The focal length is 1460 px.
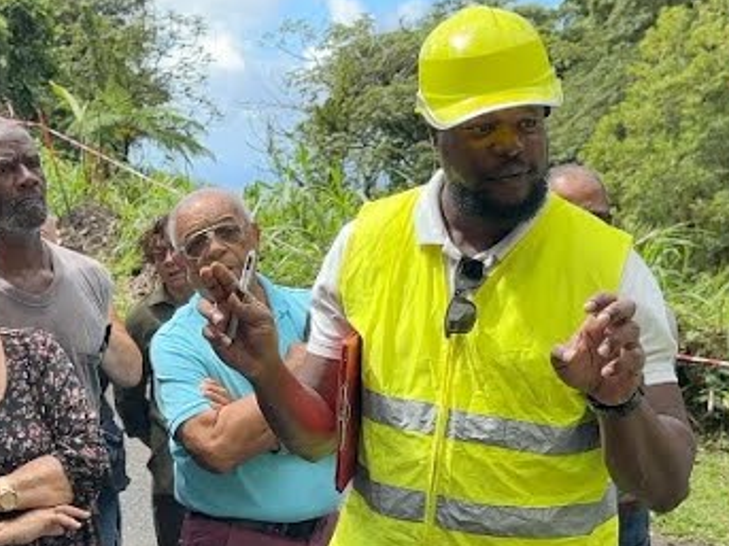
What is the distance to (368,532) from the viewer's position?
105 inches

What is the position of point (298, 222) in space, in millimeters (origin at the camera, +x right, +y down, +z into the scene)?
(-459, -355, 10200)

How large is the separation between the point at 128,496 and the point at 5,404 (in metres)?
4.00

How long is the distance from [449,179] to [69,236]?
29.5ft

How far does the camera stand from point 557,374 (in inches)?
92.3

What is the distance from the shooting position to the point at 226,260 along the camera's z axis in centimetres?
362

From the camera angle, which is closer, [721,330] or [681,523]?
[681,523]

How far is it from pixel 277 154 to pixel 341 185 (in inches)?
30.7

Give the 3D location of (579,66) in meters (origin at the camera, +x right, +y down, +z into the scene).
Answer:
(2.21, -2.13, 15.49)

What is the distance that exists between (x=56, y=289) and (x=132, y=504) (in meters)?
3.10

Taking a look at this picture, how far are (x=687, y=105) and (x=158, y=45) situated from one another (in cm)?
520

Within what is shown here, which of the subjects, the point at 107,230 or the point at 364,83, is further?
the point at 364,83

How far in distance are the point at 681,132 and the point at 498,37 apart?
1048 centimetres

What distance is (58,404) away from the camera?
10.4 feet

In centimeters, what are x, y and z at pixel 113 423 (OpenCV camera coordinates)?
(-75, 45, 436)

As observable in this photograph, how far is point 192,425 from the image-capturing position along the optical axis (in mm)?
3497

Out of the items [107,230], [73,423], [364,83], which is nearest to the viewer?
[73,423]

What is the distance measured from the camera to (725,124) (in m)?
12.7

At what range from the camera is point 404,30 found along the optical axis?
13897 mm

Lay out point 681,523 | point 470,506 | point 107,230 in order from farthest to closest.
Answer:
point 107,230, point 681,523, point 470,506

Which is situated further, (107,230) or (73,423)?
(107,230)

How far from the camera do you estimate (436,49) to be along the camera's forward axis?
256 cm

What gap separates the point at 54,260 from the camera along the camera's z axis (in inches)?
161
